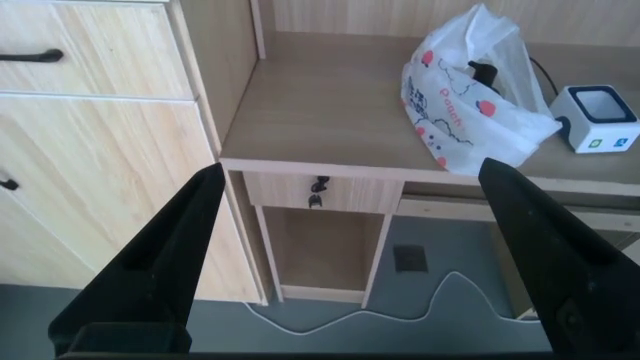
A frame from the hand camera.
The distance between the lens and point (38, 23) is 36.2 cm.
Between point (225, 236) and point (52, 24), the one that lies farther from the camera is point (225, 236).
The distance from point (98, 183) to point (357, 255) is 67.4 cm.
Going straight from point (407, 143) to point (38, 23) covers 49.9 cm.
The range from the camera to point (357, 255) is 97.2 cm.
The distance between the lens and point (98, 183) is 56.3 cm.
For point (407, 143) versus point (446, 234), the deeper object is point (446, 234).
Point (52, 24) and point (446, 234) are 110.1 cm apart.
